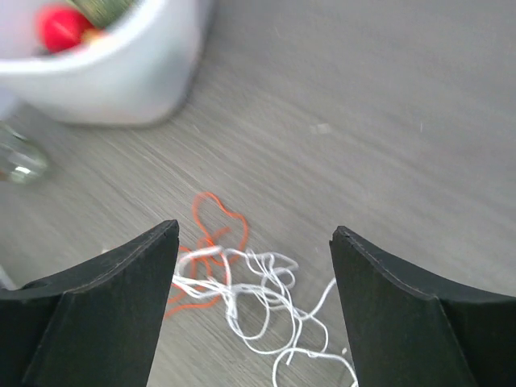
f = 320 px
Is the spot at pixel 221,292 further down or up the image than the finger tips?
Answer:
down
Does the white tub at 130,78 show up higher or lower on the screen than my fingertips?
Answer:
higher
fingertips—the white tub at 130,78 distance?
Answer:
265 millimetres
